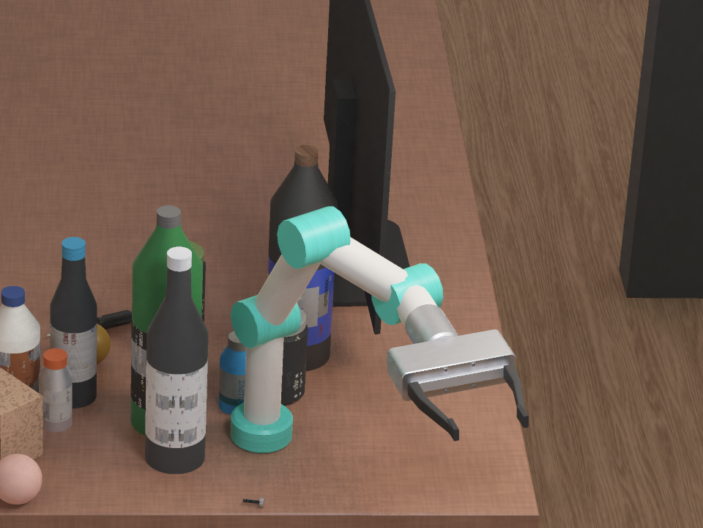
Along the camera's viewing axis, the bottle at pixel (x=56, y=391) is 3.81m out.
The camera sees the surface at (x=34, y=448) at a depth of 3.78m.
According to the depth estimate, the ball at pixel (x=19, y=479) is 3.66m from the camera.
